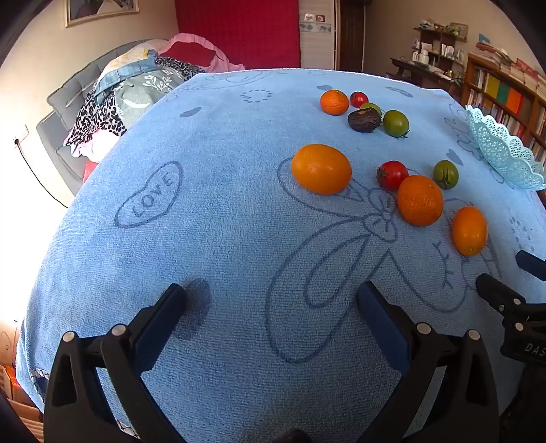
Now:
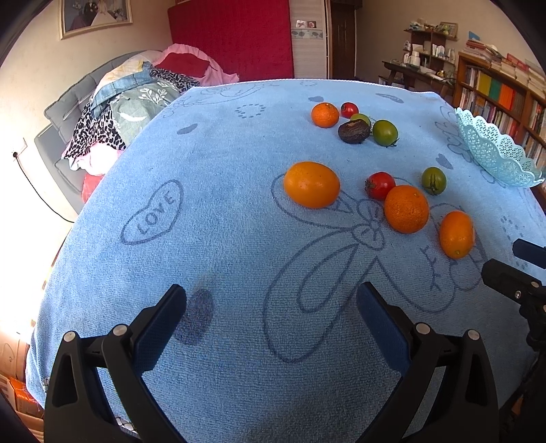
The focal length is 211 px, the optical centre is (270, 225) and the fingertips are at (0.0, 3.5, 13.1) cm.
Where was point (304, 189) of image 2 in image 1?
[313, 173]
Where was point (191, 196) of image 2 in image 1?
[191, 177]
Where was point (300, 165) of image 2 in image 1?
[310, 147]
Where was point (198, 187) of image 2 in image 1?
[198, 169]
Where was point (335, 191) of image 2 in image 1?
[347, 177]
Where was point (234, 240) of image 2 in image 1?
[235, 225]
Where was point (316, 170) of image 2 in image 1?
[327, 153]
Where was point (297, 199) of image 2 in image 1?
[305, 183]
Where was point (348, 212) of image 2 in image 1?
[359, 201]
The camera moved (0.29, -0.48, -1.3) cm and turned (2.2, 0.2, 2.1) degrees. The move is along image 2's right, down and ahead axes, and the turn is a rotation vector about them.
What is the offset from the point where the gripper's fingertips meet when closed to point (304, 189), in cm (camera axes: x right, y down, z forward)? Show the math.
In image 1: (313, 173)
Lens distortion: small
With the camera's turn undone = (313, 173) rotated by (-2.2, -0.2, -2.1) degrees = (310, 180)
Parallax in y = 180 - 189 = -9 px, too small to triangulate
Depth by eye ≈ 15.1 cm
Right of the camera = (x - centre x) × depth / focal length = (304 - 270) × 15.1 / 211 = 2.4 cm
Down from the camera = (y - centre y) × depth / focal length = (189 - 225) × 15.1 / 211 = -2.6 cm
Offset = (right, down, depth) - fingertips = (2.4, -2.6, 15.1) - (0.0, 3.5, 13.1) = (2.4, -6.1, 2.0) cm
Would the fingertips close on that exact spot? no
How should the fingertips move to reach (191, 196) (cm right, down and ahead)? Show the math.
In image 1: (191, 177)
Lens distortion: small
With the camera's turn undone = (191, 177) rotated by (-2.2, -0.2, -2.1) degrees = (189, 188)
Parallax in y = 188 - 196 = -8 px, too small to triangulate
Depth by eye ≈ 18.5 cm
Right of the camera ≈ -7.3 cm
Down from the camera ≈ -2.7 cm
Offset = (right, down, depth) - fingertips = (-7.3, -2.7, 18.5) - (0.0, 3.5, 13.1) = (-7.3, -6.2, 5.4) cm
Would the fingertips close on that exact spot? no
